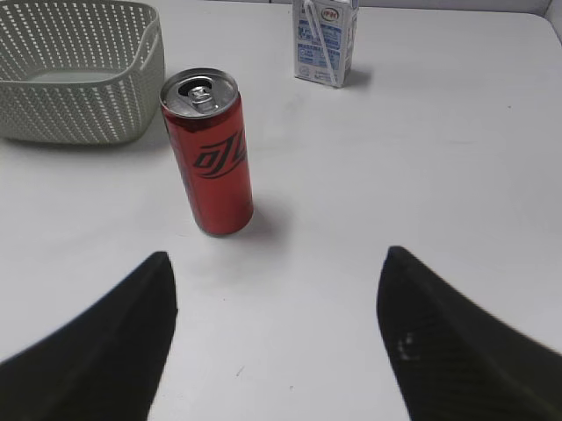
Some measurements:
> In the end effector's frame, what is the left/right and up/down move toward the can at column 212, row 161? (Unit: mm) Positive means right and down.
-45, 34
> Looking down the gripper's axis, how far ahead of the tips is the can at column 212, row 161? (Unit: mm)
195
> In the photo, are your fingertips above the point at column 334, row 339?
yes
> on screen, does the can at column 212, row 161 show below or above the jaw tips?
above
